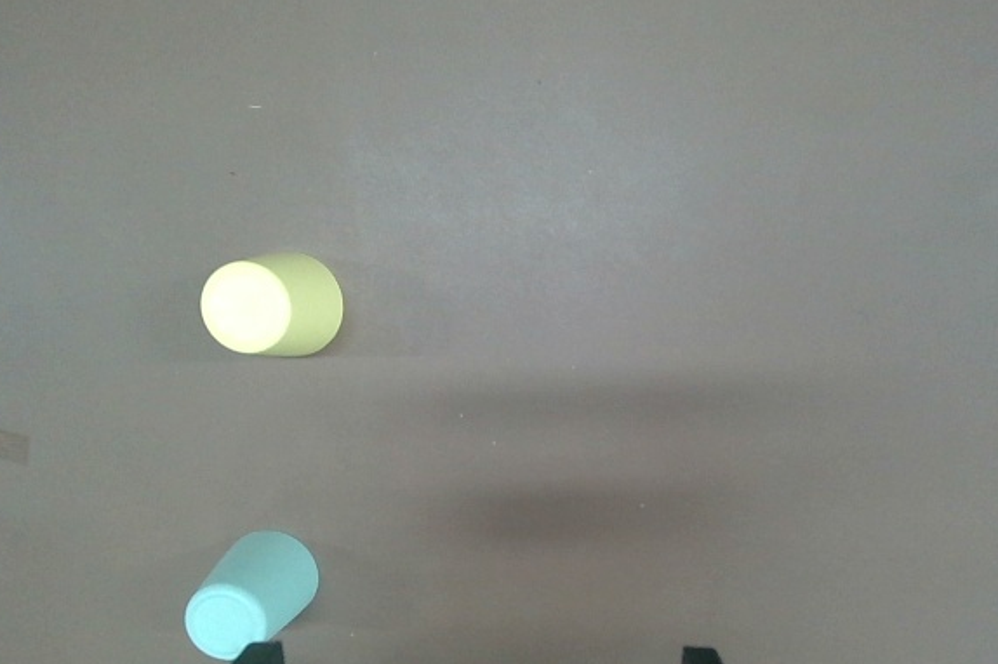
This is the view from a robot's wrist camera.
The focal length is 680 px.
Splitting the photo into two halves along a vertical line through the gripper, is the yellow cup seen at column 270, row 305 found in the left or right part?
left
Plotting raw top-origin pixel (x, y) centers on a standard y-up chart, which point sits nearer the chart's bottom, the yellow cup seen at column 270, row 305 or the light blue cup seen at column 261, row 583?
the yellow cup
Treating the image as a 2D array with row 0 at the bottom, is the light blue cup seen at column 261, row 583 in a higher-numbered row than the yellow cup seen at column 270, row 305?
no
